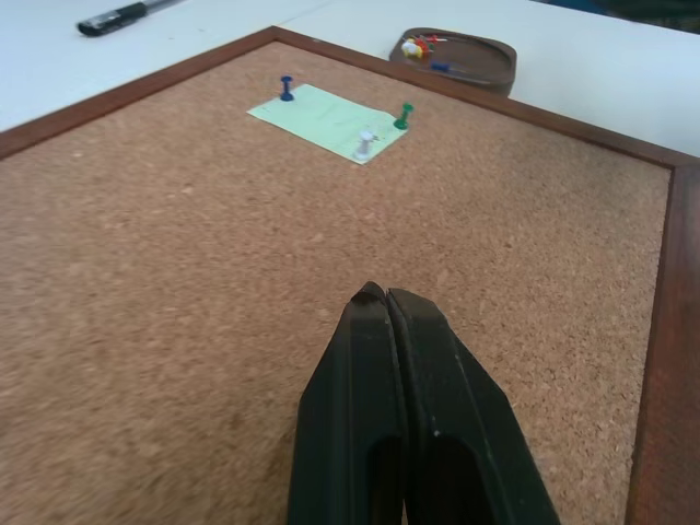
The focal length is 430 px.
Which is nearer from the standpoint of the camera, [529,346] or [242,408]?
[242,408]

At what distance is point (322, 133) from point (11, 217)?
135 mm

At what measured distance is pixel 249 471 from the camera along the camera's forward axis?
0.105m

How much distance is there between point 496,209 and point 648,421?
0.096 metres

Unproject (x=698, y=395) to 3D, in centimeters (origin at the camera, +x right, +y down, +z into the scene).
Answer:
(10.5, 3.9, 12.8)

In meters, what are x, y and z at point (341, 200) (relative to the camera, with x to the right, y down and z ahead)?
(-0.003, -0.027, 0.181)

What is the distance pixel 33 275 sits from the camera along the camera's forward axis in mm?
141

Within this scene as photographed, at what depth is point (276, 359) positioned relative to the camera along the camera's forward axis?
0.415 ft

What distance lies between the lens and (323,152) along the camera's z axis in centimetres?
20.5

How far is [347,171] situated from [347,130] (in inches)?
1.43

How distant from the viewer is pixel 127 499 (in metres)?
0.098

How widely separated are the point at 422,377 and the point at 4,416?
0.111m

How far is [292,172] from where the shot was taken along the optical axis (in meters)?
0.192

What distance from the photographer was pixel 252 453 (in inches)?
4.24

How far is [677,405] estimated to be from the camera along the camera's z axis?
0.125 m

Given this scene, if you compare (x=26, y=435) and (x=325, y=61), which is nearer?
(x=26, y=435)

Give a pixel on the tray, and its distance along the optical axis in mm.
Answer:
(457, 60), 306 mm

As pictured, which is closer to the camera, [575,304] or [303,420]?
[303,420]
